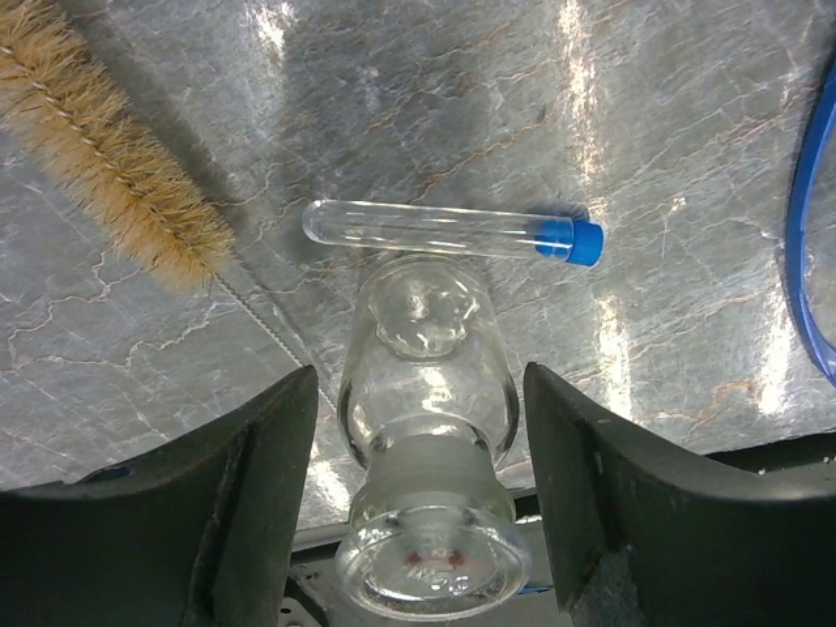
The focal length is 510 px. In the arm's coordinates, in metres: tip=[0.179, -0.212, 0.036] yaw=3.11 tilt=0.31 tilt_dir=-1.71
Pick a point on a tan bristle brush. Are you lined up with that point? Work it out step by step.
Tan bristle brush: at (65, 107)
Spot straight below the gripper: (419, 379)
Offset right in the picture ≈ -0.077 m
Offset up in the picture ≈ 0.075 m
Picture right, in the arm's axes = (cos(yaw), sin(yaw)) = (cos(3.11), sin(3.11)) = (-1.000, 0.032)
Picture up, in the arm's axes = (-sin(yaw), cos(yaw)) = (-0.032, -1.000)
Move = offset right × picture right + offset up × picture up = -0.077 × (-1.000, 0.032) + 0.075 × (-0.032, -1.000) = (0.075, -0.077) m
Target = tip + move = (0.179, -0.212) + (0.075, -0.077) = (0.254, -0.289) m
Length of the move = √(0.075² + (-0.077)²) = 0.107 m
Lined up (within 0.02 m)? 0.107 ≥ 0.02, so no
